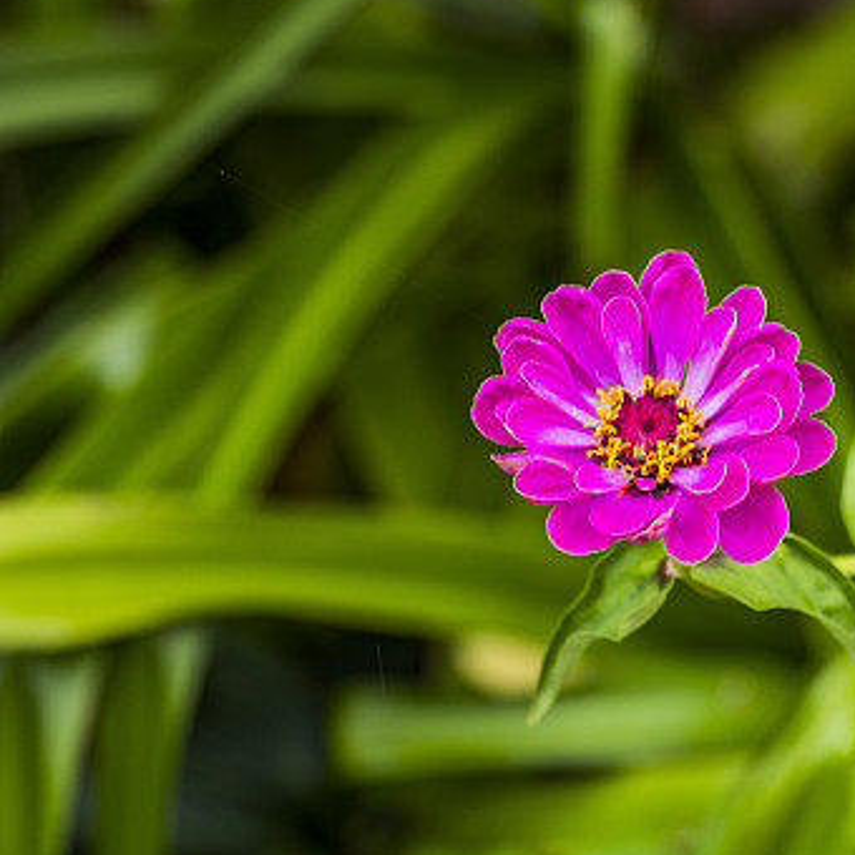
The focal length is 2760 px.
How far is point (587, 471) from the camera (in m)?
0.441
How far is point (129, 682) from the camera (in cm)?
73.6
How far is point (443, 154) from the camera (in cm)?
81.7
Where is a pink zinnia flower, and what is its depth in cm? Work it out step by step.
Pixel: (657, 413)
Edges: (491, 378), (831, 453)
Apparent size = sqrt((831 - 491)**2 + (453 - 378)**2) = 348 px
Physical size ~ 5.6 cm
Depth = focal length * physical size / apparent size = 2760 * 5.6 / 348 = 44.4 cm
